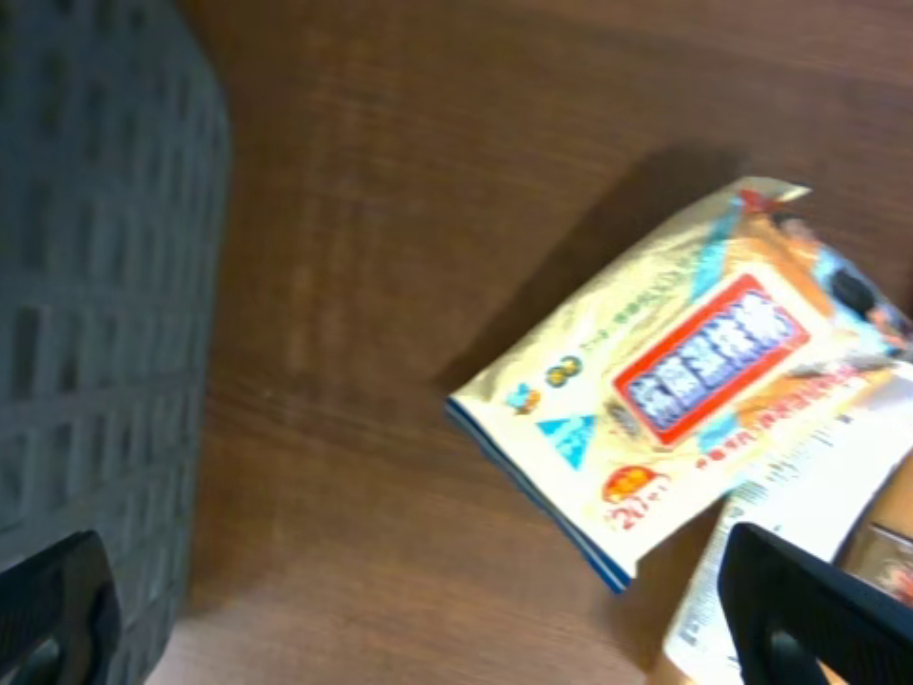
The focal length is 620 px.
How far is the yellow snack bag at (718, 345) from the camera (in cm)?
29.4
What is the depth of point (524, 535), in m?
0.35
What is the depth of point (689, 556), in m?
0.34
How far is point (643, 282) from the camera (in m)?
0.31
